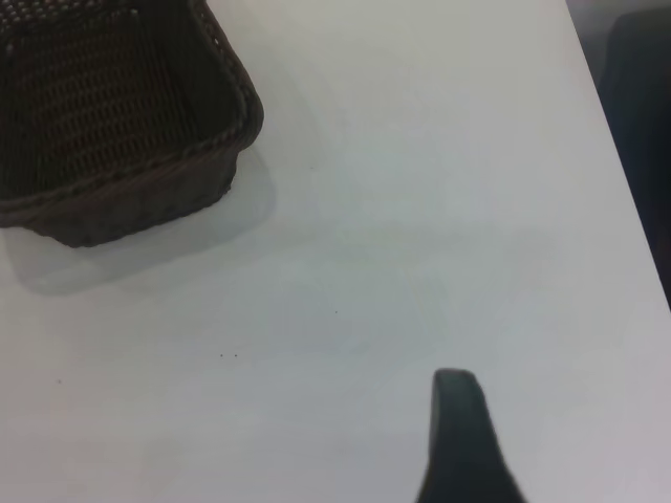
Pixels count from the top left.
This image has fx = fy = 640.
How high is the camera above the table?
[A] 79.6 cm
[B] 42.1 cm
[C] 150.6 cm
[B]
